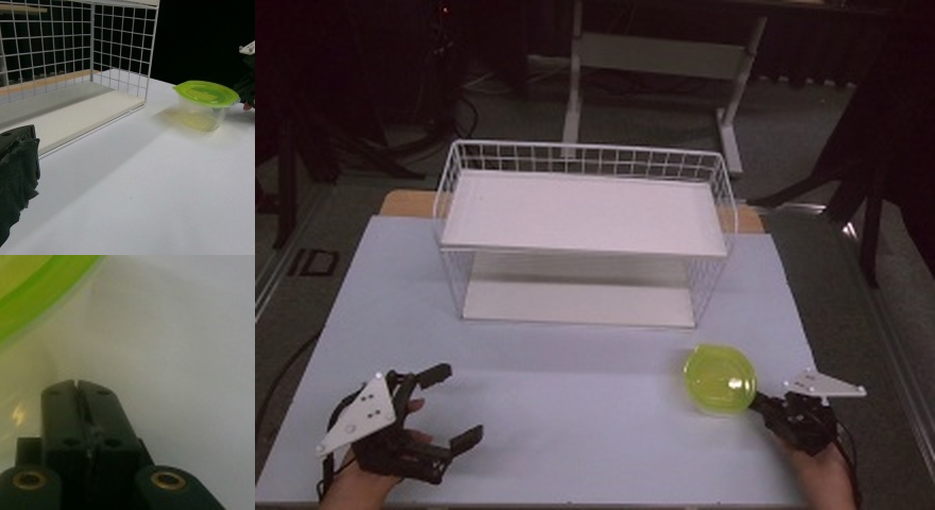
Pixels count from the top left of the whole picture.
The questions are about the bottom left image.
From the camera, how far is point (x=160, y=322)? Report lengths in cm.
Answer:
15.4 cm
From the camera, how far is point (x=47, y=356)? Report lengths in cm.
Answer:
12.5 cm
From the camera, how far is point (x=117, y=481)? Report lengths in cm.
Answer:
7.8 cm
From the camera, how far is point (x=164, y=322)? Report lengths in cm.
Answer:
15.4 cm
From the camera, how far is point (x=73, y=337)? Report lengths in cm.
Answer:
13.4 cm
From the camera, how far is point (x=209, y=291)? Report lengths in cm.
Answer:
16.5 cm
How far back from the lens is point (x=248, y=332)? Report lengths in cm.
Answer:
15.5 cm
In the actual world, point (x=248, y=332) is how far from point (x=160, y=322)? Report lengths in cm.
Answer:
3.0 cm
